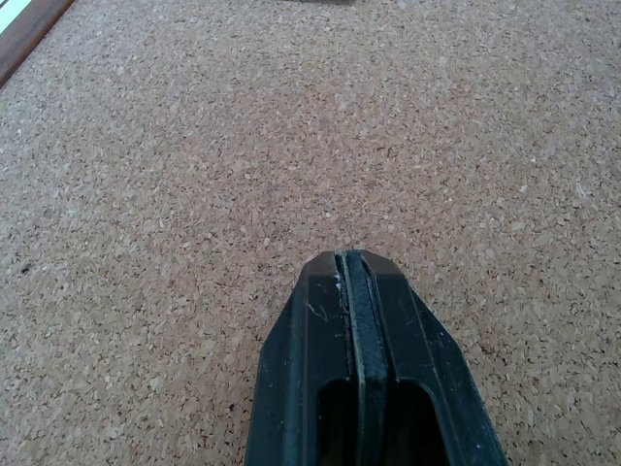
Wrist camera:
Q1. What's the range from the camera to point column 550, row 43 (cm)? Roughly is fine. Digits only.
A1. 15

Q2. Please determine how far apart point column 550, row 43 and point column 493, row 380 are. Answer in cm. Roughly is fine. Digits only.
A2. 13

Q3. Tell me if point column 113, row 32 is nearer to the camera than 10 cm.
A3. no

